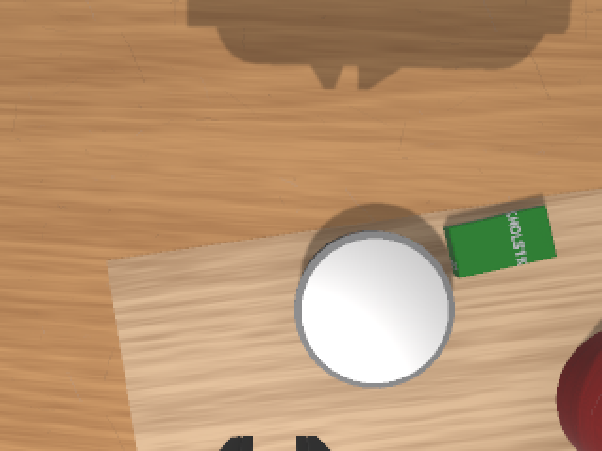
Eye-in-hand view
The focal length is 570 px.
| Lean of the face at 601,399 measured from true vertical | 0 degrees |
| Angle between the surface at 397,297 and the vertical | 90 degrees |
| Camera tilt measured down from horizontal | 88 degrees |
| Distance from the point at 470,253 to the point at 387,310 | 5.9 centimeters |
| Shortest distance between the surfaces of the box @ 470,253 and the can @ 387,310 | 0.9 centimeters |
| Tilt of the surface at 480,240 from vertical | 90 degrees |
